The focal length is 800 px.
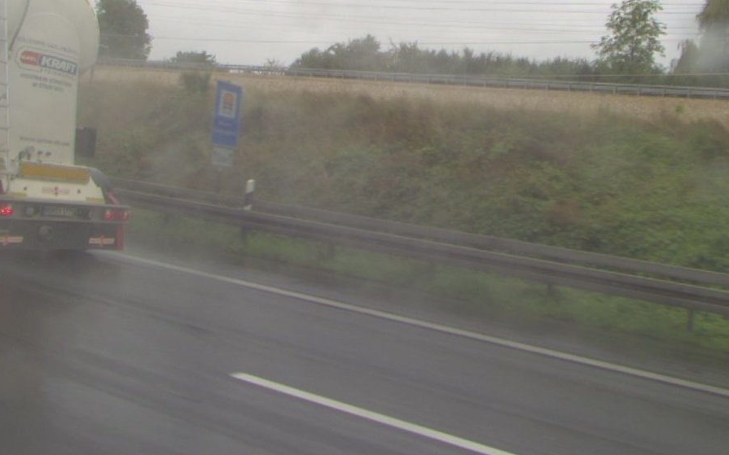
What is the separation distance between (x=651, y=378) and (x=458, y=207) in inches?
358

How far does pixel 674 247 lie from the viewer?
1410cm

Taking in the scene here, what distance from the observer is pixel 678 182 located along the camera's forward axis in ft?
53.9

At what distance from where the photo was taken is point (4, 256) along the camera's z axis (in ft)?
30.4

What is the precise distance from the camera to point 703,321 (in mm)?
12485

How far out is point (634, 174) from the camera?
16.9 m

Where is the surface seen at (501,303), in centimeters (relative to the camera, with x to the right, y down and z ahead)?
(202, 107, 1198)

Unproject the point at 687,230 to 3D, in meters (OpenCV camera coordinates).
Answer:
(5.87, 0.04, 14.72)

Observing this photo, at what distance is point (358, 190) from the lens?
1800 cm

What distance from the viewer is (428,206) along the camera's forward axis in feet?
55.5

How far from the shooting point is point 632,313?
11821mm

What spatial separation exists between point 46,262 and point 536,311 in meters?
6.65

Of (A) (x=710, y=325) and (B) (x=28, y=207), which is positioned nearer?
(B) (x=28, y=207)

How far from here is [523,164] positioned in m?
18.0

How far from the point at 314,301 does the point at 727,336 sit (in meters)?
5.79

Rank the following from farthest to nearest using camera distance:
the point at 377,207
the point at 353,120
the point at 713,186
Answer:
the point at 353,120, the point at 377,207, the point at 713,186

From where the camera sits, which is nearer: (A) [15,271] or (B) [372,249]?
(A) [15,271]

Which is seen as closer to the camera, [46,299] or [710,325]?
[46,299]

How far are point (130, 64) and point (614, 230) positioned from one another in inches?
356

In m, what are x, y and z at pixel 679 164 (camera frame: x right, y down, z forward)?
(6.77, -1.32, 17.27)

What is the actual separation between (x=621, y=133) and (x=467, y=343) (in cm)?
1196

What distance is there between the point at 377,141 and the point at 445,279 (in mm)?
8597

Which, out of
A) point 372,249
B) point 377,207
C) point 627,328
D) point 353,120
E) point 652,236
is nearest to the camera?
point 627,328
